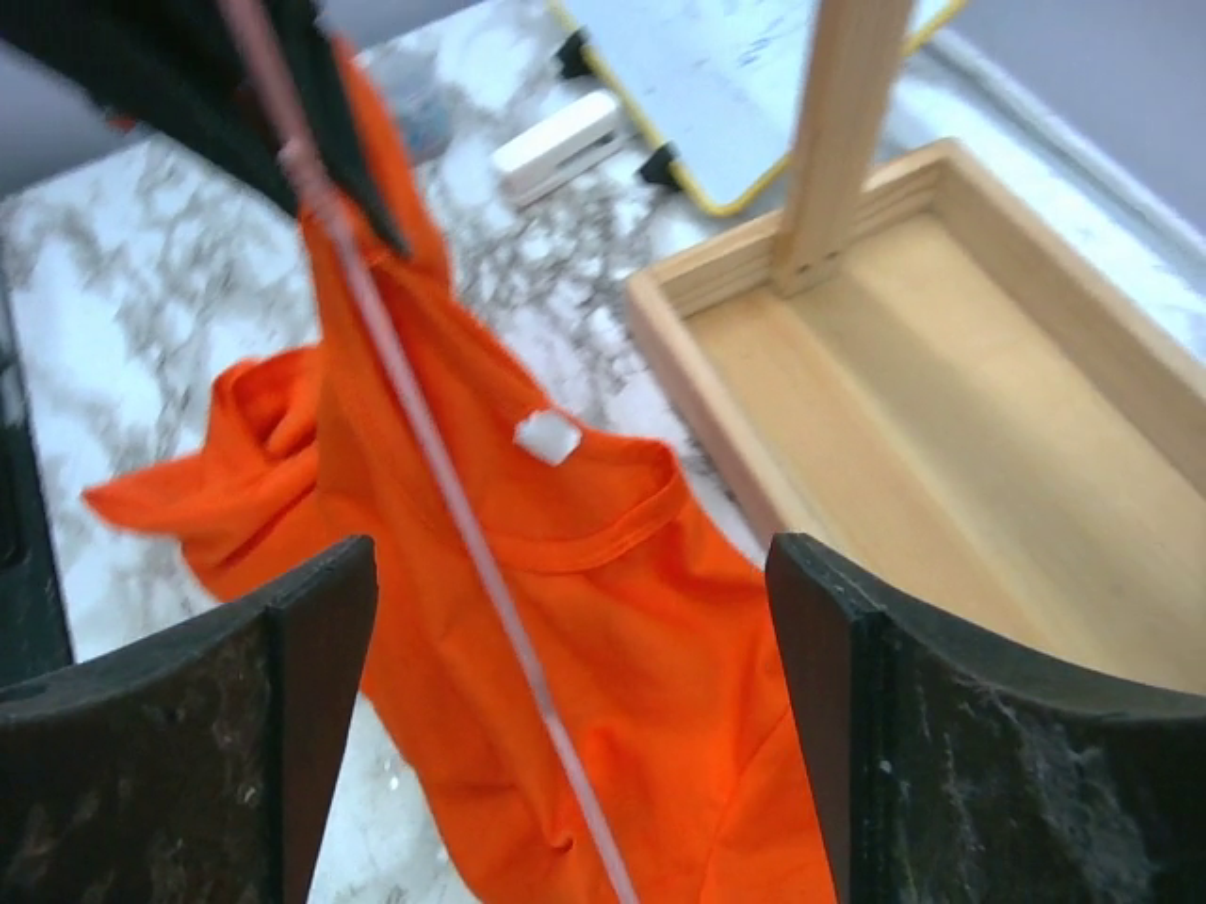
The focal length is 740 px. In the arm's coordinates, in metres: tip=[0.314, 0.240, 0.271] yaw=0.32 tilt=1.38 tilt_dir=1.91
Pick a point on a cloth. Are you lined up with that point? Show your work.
Cloth: at (647, 616)
Going straight down, the gripper lands at: (624, 723)
Error right in the image: about 0.013 m
Error up in the image: about 0.044 m
Image right, in the arm's axes = (cos(yaw), sin(yaw)) = (cos(0.32), sin(0.32)) = (0.949, 0.315)
Image up, in the arm's axes = (-sin(yaw), cos(yaw)) = (-0.315, 0.949)
Move = error right * image right + error up * image up = 0.013 * (0.949, 0.315) + 0.044 * (-0.315, 0.949) = (-0.002, 0.046) m
Goal = tip + move = (0.314, 0.240) + (-0.002, 0.046) = (0.312, 0.286) m
Distance to move = sqrt((-0.002)^2 + 0.046^2) = 0.046 m
Lined up (within 0.02 m)? 0.046 >= 0.02, so no
